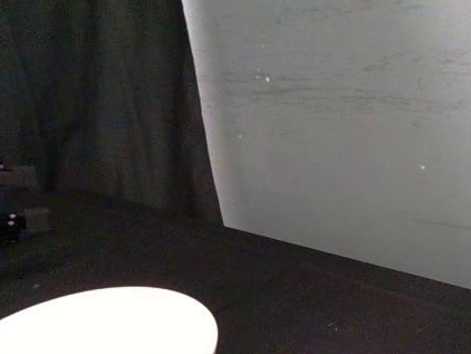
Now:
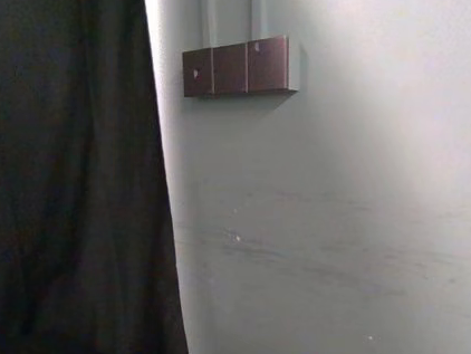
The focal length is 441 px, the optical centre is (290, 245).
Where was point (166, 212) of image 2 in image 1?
[187, 53]
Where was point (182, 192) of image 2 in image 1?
[203, 38]
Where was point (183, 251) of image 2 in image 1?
[208, 109]
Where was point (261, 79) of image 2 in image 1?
out of view
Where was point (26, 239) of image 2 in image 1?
[37, 84]
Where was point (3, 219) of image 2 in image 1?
[9, 58]
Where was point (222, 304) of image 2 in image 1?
[254, 161]
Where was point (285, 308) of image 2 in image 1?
[323, 152]
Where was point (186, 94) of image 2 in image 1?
out of view
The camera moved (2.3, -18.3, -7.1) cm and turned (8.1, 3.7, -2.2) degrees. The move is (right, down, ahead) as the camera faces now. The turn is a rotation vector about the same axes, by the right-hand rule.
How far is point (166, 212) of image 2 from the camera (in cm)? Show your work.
In image 1: (187, 53)
Lens distortion: small
With the camera's turn undone = (187, 53) rotated by (-8.1, -3.7, 2.2) degrees = (169, 117)
Disparity in y = 117 - 212 = -95 px
Pixels from centre = 117 - 245 = -128 px
Depth = (focal length * move down - pixels from centre * move ahead) / disparity = (441 * (-18.3) - (-128) * (-7.1)) / (-95) = (-8070.3 - 908.8) / (-95) = -8979.1 / (-95) = 94.5 cm
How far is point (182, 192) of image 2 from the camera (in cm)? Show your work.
In image 1: (203, 38)
Lens distortion: small
With the camera's turn undone = (203, 38) rotated by (-8.1, -3.7, 2.2) degrees = (185, 104)
Disparity in y = 104 - 192 = -88 px
Pixels from centre = 104 - 245 = -141 px
Depth = (focal length * move down - pixels from centre * move ahead) / disparity = (441 * (-18.3) - (-141) * (-7.1)) / (-88) = (-8070.3 - 1001.1) / (-88) = -9071.4 / (-88) = 103.1 cm
